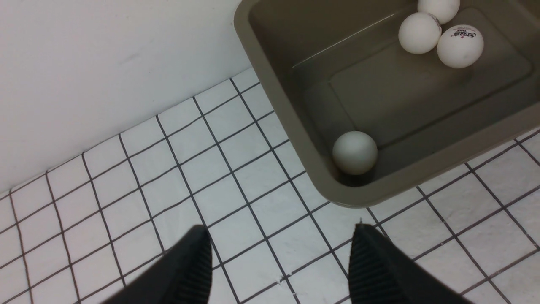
- Distance from camera: which is greater, pixel x=69, y=277 or pixel x=392, y=256?
a. pixel x=69, y=277 b. pixel x=392, y=256
- a
- Checking: how far is pixel x=11, y=198 from my camera right now?
a. 0.778 m b. 0.441 m
- b
- Estimate the distance that separates pixel x=392, y=256 and pixel x=69, y=277.
a. 0.218 m b. 0.387 m c. 0.688 m d. 1.221 m
- b
- How much more remote from the camera is pixel x=490, y=36 than pixel x=344, y=269?
a. 0.028 m b. 0.014 m c. 0.112 m d. 0.056 m
- d
- Compute the norm of the vector from pixel x=496, y=151 to pixel x=344, y=269.
a. 0.085 m b. 0.172 m c. 0.346 m d. 0.043 m
- b
- Need depth of pixel x=10, y=213 from the camera.
a. 0.279 m b. 0.671 m c. 0.433 m d. 1.041 m
- c
